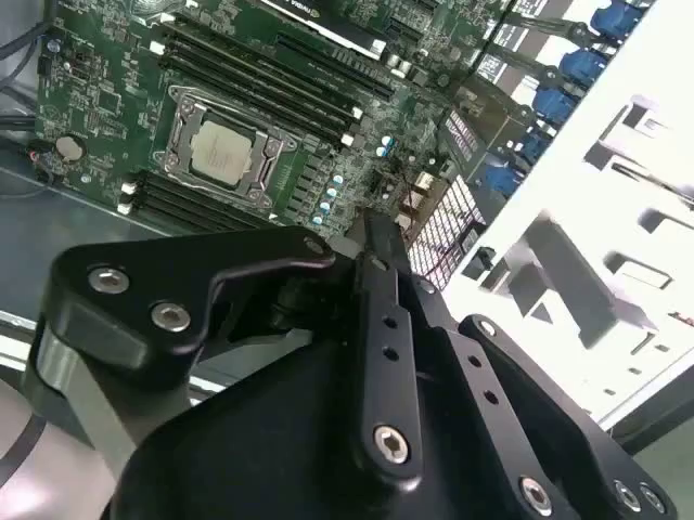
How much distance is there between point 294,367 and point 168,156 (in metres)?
0.306

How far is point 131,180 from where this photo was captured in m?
0.344

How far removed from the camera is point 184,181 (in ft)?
1.158

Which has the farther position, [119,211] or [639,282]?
[639,282]

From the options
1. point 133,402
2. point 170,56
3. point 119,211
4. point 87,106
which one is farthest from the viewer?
point 119,211

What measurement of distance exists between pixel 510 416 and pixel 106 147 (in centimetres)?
36.5

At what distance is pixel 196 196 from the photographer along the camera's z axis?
1.190 feet

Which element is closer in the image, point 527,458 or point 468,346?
point 527,458

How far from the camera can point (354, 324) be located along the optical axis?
0.096 metres

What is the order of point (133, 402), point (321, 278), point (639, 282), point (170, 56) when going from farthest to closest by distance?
point (639, 282), point (170, 56), point (321, 278), point (133, 402)

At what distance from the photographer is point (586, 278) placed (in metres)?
0.310

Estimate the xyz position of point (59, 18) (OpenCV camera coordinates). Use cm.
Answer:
(-20.0, -16.6, 29.6)

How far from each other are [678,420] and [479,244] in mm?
2008

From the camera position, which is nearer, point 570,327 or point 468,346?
point 468,346

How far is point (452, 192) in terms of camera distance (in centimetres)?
30.1

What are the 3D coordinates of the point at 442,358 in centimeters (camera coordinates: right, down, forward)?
(2.2, 2.3, 9.8)

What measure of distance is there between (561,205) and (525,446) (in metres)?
0.340

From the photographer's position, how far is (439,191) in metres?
0.322

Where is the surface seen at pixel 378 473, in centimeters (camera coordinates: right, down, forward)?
(0.5, 3.1, 6.0)

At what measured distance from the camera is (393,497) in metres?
0.062

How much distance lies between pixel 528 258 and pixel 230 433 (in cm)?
38.5

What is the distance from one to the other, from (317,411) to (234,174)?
0.975ft

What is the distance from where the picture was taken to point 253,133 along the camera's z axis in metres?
0.331
